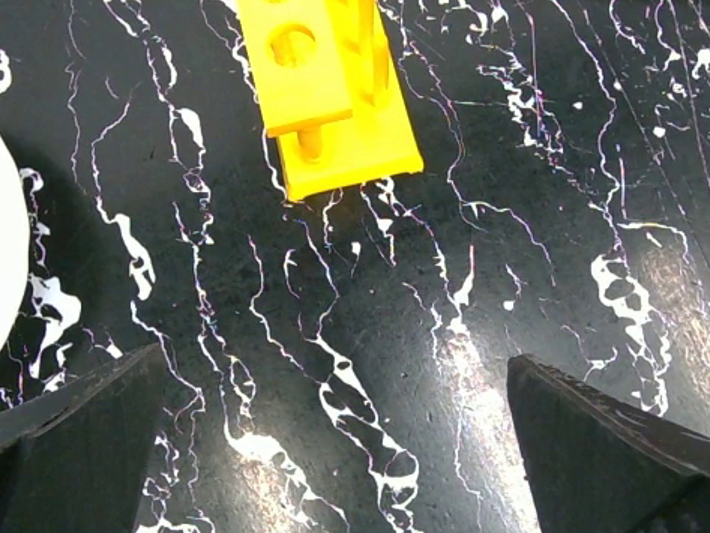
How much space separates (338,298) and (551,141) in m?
0.15

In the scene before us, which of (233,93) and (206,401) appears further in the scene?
(233,93)

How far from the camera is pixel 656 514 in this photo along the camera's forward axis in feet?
0.26

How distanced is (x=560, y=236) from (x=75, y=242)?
27.7cm

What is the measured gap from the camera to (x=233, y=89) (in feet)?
1.15

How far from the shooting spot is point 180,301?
0.33 meters

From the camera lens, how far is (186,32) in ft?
1.17

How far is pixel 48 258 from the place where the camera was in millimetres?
332

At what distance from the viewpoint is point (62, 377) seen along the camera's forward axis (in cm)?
32.0

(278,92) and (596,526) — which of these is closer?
(596,526)

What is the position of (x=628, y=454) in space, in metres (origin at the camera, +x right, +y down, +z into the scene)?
(0.042, 0.029, 0.089)

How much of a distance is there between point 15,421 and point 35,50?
0.34 metres

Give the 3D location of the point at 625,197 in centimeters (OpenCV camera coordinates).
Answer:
(15.4, -3.9, 33.6)

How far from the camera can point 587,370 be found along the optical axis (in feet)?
1.04

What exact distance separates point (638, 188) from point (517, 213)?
0.236 ft

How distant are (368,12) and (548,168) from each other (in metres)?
0.13

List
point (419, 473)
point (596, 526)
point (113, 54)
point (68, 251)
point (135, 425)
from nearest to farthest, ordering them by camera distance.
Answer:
point (596, 526) → point (135, 425) → point (419, 473) → point (68, 251) → point (113, 54)

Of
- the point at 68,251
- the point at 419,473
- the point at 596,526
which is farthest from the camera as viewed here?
the point at 68,251

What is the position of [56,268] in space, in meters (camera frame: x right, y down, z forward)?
(-0.171, 0.001, 0.331)

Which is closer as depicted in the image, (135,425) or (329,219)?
(135,425)

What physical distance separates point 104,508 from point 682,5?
404mm

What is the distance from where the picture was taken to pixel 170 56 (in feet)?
1.17

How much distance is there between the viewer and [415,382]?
0.32 m
